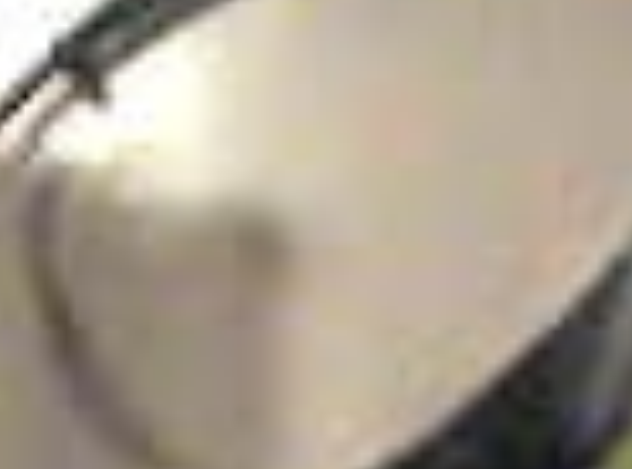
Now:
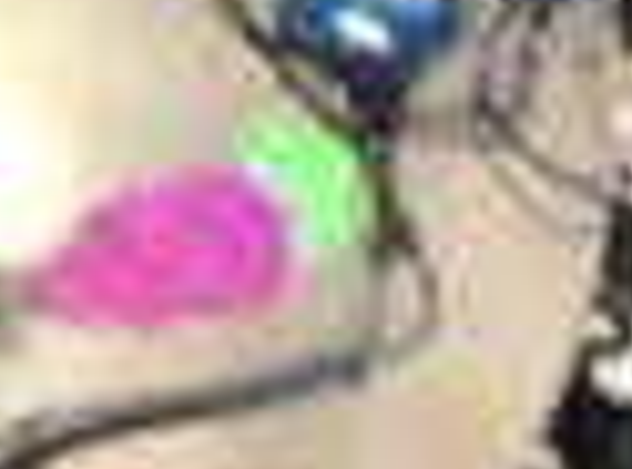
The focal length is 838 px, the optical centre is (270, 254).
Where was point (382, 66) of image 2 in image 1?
out of view
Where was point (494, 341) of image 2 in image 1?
out of view
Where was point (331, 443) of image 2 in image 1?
out of view
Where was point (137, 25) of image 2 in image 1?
out of view
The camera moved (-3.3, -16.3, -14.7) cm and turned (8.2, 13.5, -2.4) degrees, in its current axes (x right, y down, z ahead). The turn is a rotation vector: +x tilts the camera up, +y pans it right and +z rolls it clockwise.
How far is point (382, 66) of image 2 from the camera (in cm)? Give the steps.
In image 1: out of view, so can't triangulate
Estimated depth ≈ 41.2 cm
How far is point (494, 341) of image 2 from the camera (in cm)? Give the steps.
In image 1: out of view, so can't triangulate
Estimated depth ≈ 47.0 cm
